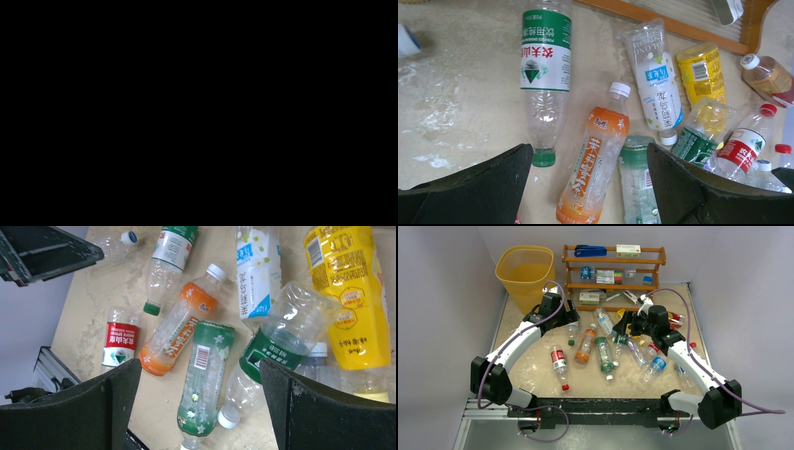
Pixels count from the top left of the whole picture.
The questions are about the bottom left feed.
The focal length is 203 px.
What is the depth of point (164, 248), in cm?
36.0
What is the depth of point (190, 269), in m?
0.41
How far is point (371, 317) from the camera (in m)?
0.21
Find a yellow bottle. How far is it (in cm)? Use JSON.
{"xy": [352, 287], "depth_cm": 21.3}
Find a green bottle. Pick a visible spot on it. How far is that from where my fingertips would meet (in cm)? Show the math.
Where the fingertips would meet: at (199, 362), depth ≈ 15.0 cm
Green bottle: at (207, 343), depth ≈ 29.6 cm
Ahead = object depth − fingertip depth = 29.6 − 15.0 = 14.6 cm
Right of the fingertips ≈ 1.1 cm
Down from the fingertips ≈ -1.2 cm
Distance = √(ahead² + right² + down²) = √(14.6² + 1.1² + (-1.2)²) = 14.7 cm
